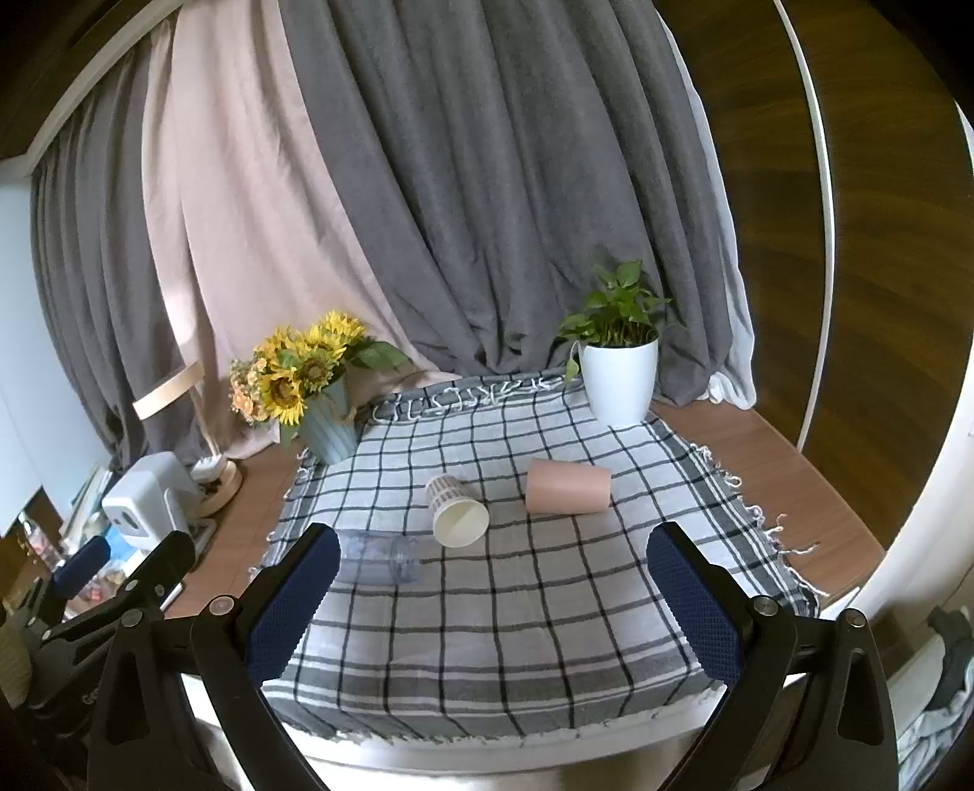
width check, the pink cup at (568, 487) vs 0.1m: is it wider No.
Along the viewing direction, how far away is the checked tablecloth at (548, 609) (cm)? 36.8cm.
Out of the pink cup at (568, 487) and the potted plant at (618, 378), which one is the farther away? The potted plant.
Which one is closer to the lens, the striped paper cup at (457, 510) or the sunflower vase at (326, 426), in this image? The striped paper cup.
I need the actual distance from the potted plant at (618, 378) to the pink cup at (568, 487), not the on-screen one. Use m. 0.223m.
